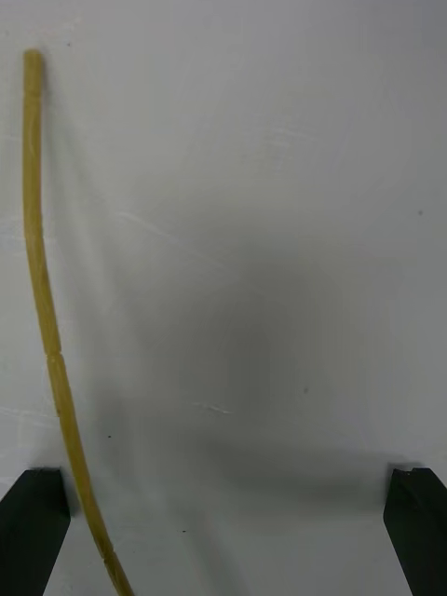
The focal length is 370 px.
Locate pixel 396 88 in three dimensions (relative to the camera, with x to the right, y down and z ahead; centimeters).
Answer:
(3.5, -4.1, 7.1)

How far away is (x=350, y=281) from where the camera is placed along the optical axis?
83 mm

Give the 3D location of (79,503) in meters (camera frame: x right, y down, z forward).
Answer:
(-0.040, 0.059, 0.104)

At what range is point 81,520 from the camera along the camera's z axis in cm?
10.5

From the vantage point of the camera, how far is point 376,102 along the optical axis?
0.071 metres

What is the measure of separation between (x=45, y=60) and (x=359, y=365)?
9.5 centimetres

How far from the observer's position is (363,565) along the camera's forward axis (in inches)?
4.36

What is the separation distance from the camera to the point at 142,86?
0.070 metres

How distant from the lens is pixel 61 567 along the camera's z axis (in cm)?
11.1

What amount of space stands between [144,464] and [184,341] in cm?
4.0

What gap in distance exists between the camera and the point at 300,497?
0.340 feet

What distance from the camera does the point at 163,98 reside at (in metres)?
0.071

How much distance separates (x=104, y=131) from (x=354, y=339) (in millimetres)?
71

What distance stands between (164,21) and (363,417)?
0.099 m

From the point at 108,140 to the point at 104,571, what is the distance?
122 millimetres

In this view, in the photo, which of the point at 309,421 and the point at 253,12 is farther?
the point at 309,421

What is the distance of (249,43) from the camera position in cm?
6.8

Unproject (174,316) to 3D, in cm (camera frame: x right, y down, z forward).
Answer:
(-1.0, 0.4, 8.5)

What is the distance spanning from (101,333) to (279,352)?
0.043m

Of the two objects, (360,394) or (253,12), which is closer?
(253,12)

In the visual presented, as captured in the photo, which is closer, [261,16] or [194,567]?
[261,16]
